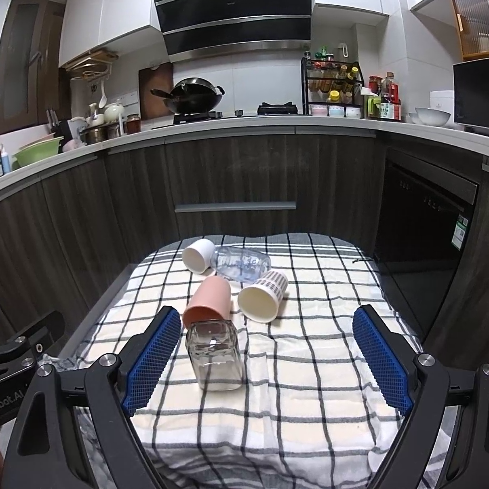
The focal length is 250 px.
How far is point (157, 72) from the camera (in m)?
1.286
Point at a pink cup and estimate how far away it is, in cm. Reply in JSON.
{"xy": [209, 303], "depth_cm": 36.7}
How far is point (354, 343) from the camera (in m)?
0.362
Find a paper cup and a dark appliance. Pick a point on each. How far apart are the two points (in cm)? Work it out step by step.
Paper cup: pixel (259, 300), depth ≈ 41.1 cm
Dark appliance: pixel (427, 203), depth ≈ 65.8 cm
Gap in the image plane ≈ 56.1 cm
Depth gap = 65.8 − 41.1 = 24.7 cm
Straight-line distance = √(gap in the image plane² + depth gap²) = √(56.1² + 24.7²) = 61.3 cm
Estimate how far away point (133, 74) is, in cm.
128.0
